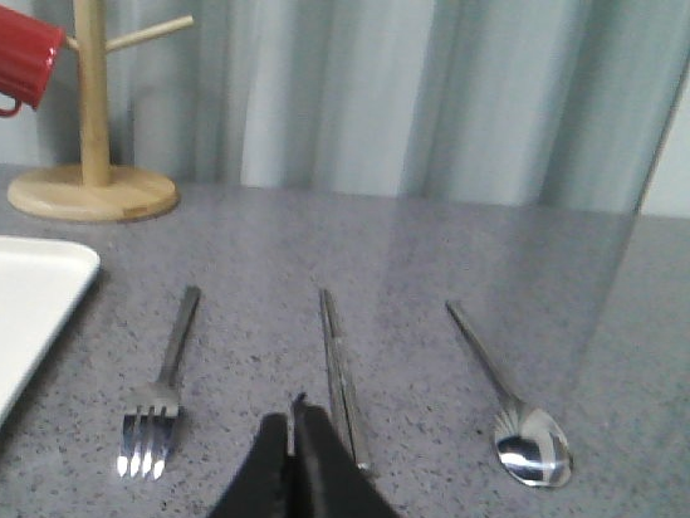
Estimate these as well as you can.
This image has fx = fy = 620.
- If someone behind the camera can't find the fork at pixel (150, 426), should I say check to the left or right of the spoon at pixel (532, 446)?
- left
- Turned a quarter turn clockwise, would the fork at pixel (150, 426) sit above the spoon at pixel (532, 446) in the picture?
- yes
